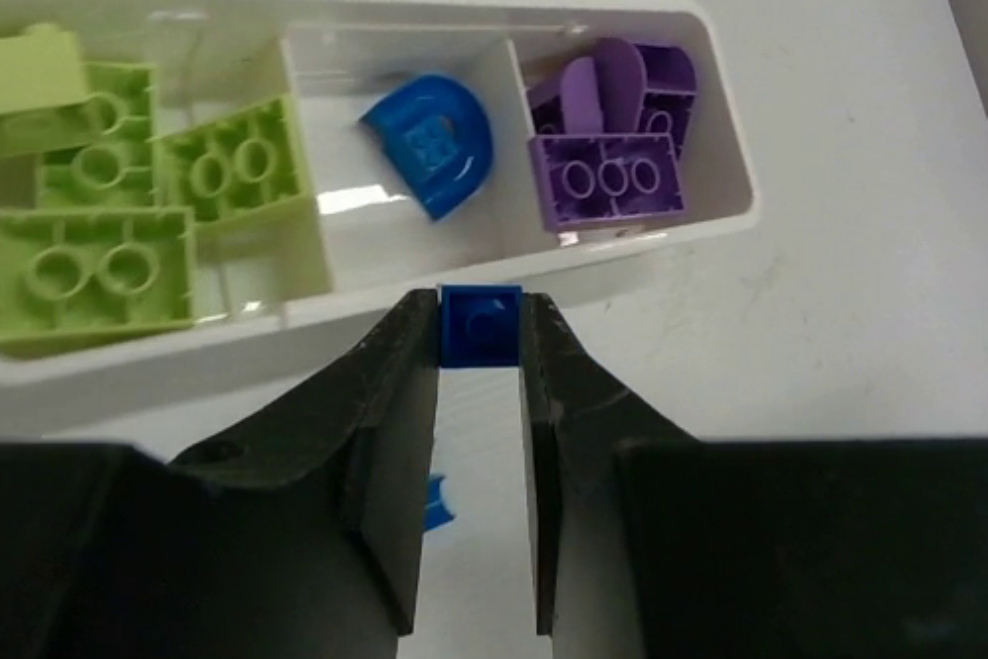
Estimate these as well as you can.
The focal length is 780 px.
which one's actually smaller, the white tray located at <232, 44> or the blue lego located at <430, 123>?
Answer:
blue lego
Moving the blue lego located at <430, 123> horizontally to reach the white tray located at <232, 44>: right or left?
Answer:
left
